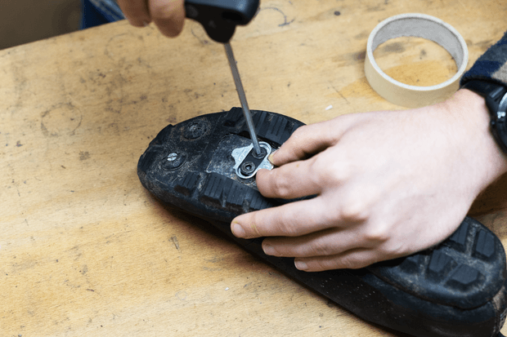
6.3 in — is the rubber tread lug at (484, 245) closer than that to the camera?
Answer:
No
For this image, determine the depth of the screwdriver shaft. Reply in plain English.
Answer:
Along the camera's viewing axis, the screwdriver shaft is 15.5 in out.
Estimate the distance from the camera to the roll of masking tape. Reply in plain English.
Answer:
From where the picture was taken, the roll of masking tape is about 20.7 in away.
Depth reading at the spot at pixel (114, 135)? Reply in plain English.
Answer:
Seen from the camera, the spot at pixel (114, 135) lies at a depth of 19.6 in.
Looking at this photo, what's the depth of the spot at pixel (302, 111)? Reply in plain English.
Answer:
The distance between the lens and the spot at pixel (302, 111) is 19.7 in.
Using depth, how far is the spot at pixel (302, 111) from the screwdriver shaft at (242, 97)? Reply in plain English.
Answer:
Between the spot at pixel (302, 111) and the screwdriver shaft at (242, 97), the distance is 4.7 in.
